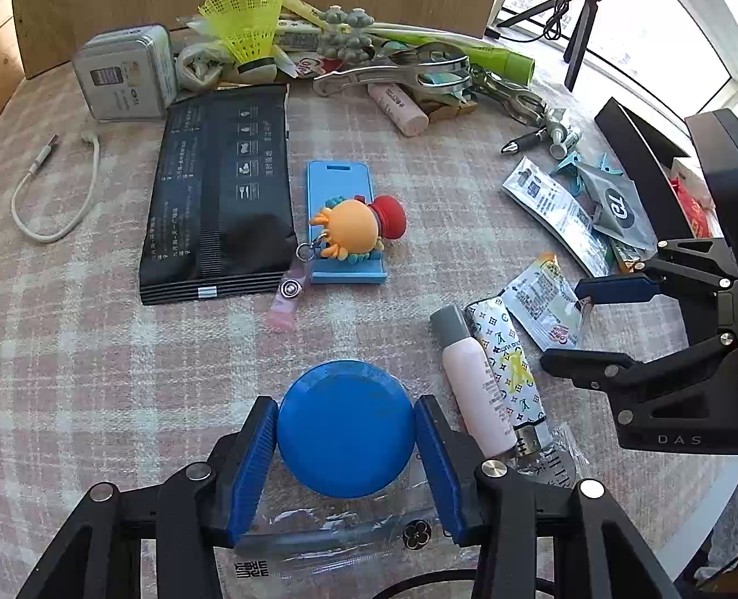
How far does the camera sit from the tin at (127, 73) (m)? 0.14
Okay, pixel (542, 297) versus the black pouch at (221, 193): which one's closer to the camera? black pouch at (221, 193)
Would you say the orange toy at (353, 226) sits under 0.1 metres away from the camera? No.
If I'm looking through this camera, how far away is pixel (263, 551) (m)? 0.10
Is pixel (94, 454) further back in the scene than pixel (538, 517)? Yes.
How far is pixel (374, 479) from where the picture was taken (m)? 0.10
which of pixel (228, 461) and pixel (271, 196) does the camera see from farther away pixel (271, 196)
In three-dimensional space, how far apart are the orange toy at (353, 226) and the black pouch at (221, 193) (m)? 0.07
